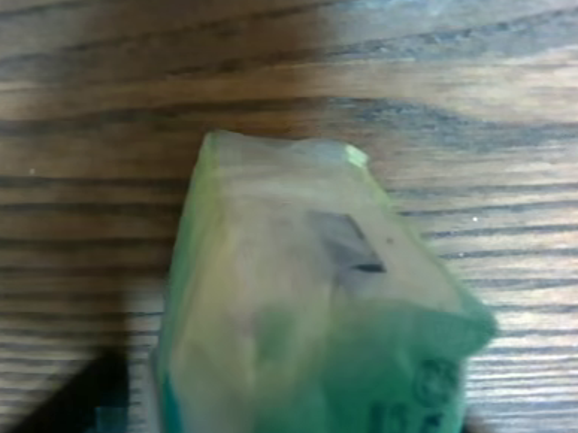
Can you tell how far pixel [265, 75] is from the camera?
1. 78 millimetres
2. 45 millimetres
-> 1. 78 millimetres
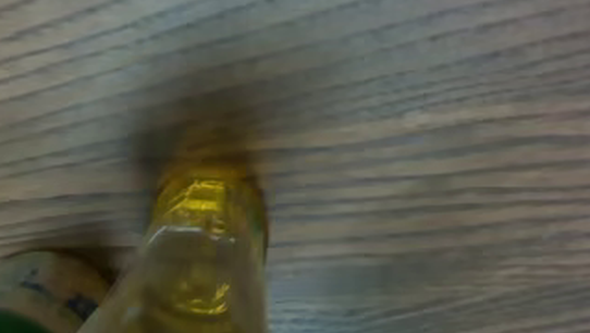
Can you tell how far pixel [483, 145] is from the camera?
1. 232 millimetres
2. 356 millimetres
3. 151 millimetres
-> 1. 232 millimetres
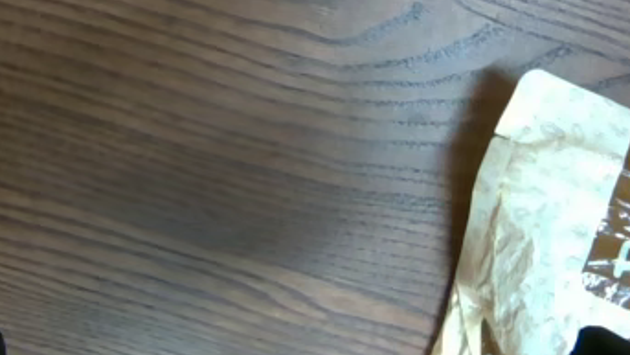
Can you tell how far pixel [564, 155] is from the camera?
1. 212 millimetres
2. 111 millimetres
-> 1. 212 millimetres
